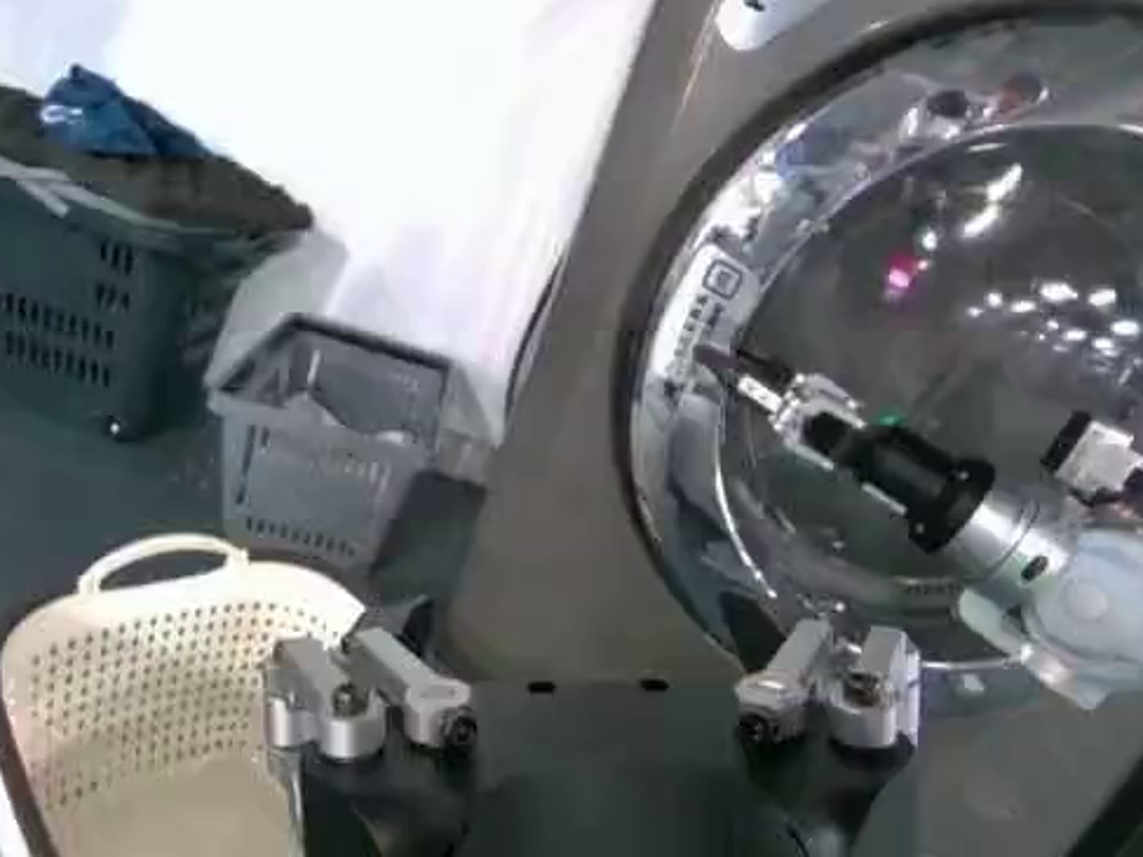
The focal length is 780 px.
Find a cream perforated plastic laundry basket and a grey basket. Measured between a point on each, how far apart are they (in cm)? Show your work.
Cream perforated plastic laundry basket: pixel (120, 691), depth ≈ 62.6 cm
Grey basket: pixel (320, 487), depth ≈ 95.7 cm
Offset in the image plane ≈ 15.5 cm
Depth offset = 95.7 − 62.6 = 33.1 cm
Straight-line distance = √(offset in the image plane² + depth offset²) = √(15.5² + 33.1²) = 36.5 cm
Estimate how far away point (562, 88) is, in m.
1.16
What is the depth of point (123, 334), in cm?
103.7
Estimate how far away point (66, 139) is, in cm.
96.4
